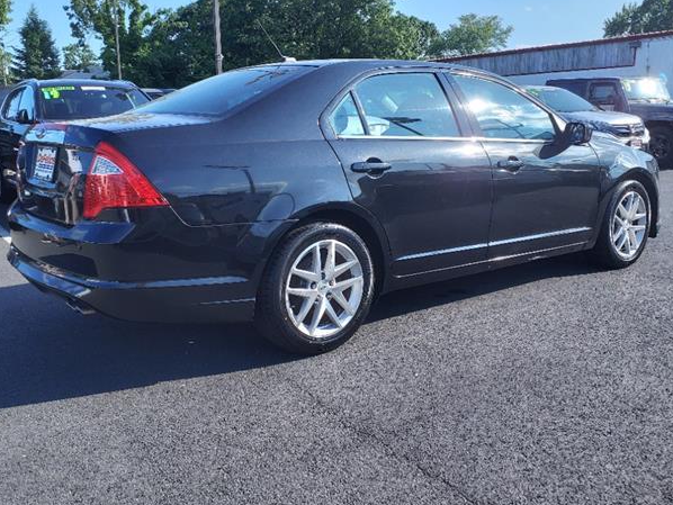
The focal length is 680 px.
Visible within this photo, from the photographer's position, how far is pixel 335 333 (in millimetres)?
3840

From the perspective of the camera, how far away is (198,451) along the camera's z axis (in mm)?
2825

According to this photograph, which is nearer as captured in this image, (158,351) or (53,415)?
(53,415)

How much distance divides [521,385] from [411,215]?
119 centimetres

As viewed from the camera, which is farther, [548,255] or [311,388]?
[548,255]

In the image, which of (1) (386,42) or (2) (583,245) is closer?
(2) (583,245)

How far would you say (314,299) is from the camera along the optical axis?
3.73m

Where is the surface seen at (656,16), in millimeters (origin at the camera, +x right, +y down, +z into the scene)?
(35615, -26292, 76011)

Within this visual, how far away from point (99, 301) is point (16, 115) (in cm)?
692

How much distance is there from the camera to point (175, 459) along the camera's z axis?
2.77 m

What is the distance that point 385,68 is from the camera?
4.17 meters

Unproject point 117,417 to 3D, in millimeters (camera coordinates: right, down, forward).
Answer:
(-1006, 760, 3152)

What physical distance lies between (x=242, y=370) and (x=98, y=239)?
102 cm

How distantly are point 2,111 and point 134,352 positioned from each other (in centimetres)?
740

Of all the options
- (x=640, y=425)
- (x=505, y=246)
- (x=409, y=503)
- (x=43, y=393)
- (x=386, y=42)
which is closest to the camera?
(x=409, y=503)

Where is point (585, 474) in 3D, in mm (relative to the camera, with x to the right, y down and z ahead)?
(931, 828, 2568)

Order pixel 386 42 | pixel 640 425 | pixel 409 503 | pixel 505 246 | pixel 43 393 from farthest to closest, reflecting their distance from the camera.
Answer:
pixel 386 42 > pixel 505 246 > pixel 43 393 > pixel 640 425 > pixel 409 503

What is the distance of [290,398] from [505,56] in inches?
1303

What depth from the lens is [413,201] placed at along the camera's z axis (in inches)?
158

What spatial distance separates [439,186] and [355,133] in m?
0.63

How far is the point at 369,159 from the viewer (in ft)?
12.6

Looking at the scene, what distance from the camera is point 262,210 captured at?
3451 millimetres

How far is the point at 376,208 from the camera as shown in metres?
3.87
